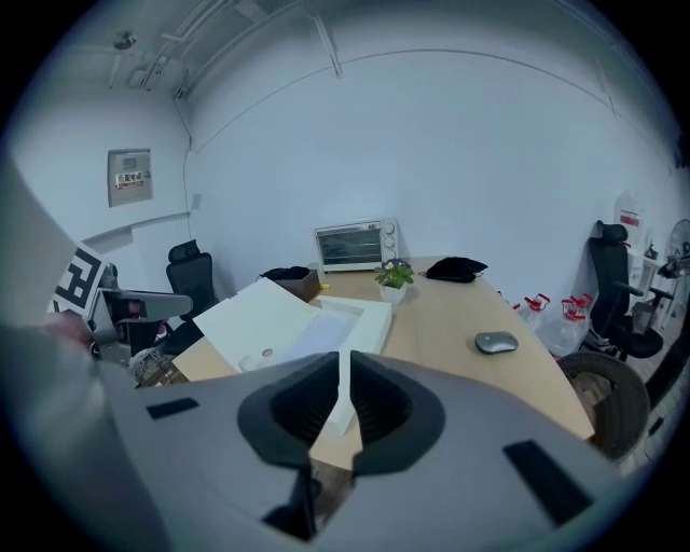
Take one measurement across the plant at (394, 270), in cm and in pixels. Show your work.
Actual span ≈ 8.5 cm
Edges: (394, 259), (394, 287)
Apparent span = 287 - 259 = 28 px
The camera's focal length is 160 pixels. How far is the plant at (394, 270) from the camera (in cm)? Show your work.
Distance = focal length × actual span / apparent span = 160 × 8.5 / 28 = 48.6 cm
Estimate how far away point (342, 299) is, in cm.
47.6
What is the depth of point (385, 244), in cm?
73.3
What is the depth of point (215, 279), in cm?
165.2
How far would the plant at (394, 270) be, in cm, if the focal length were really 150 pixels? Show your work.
Distance = focal length × actual span / apparent span = 150 × 8.5 / 28 = 45.5 cm
